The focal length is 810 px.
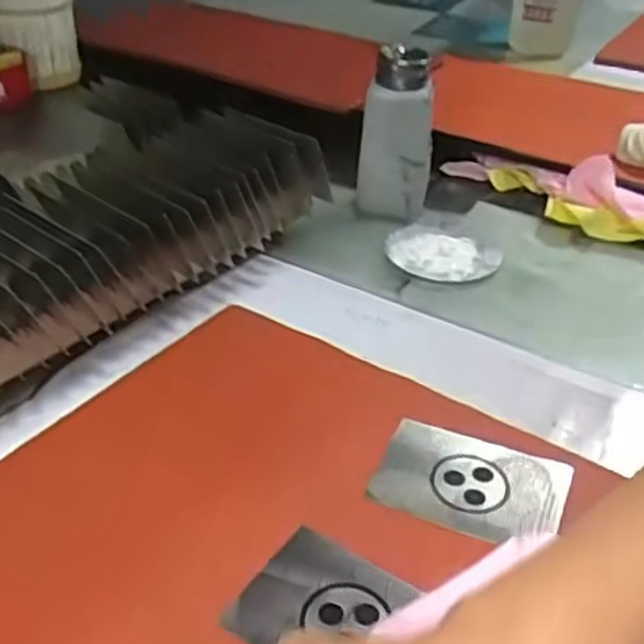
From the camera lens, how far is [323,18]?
1.13m

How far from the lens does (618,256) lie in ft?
2.01

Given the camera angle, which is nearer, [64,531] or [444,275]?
[64,531]

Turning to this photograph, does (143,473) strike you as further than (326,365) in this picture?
No

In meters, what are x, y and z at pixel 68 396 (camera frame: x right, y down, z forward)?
(-0.143, 0.042, 0.452)

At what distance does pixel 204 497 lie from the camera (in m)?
0.39

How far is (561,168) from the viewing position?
0.68 m

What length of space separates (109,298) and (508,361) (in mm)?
243

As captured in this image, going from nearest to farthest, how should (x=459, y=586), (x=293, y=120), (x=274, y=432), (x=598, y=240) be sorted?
(x=459, y=586), (x=274, y=432), (x=598, y=240), (x=293, y=120)

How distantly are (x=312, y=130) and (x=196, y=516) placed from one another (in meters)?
0.47

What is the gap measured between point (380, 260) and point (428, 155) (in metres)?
0.10

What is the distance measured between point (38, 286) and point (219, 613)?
201 mm

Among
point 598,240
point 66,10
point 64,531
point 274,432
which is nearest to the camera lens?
point 64,531

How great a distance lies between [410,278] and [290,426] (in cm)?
19.1

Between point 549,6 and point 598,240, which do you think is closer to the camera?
point 598,240

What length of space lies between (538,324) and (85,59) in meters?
0.66

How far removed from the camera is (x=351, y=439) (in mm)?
421

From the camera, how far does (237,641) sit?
32.6 centimetres

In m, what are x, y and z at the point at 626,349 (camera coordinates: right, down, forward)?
(0.193, 0.017, 0.521)

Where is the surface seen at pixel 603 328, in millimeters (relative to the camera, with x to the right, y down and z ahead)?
(186, 4, 542)

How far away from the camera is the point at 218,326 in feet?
1.69

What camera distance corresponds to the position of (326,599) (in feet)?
1.13

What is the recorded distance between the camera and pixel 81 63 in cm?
93.2
